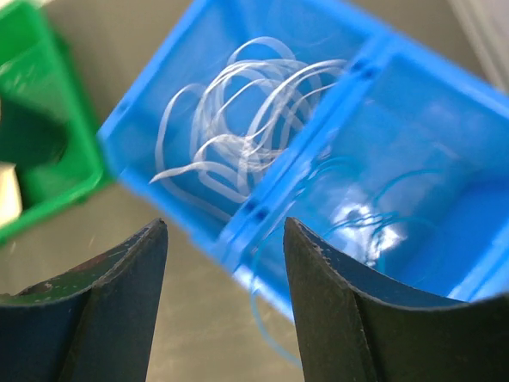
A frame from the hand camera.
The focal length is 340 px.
Suppose two grippers wait at opposite side edges of the image. Which one, left or right, has the shorter reach to the blue bin at pixel 399,154?
right
If x were measured leftward from the right edge, which of the blue bin at pixel 399,154 and the image centre would have the higher x, the object or the centre?
the centre
Relative to the green plastic tray at pixel 13,48, is the camera's pointing error a leftward one?
no
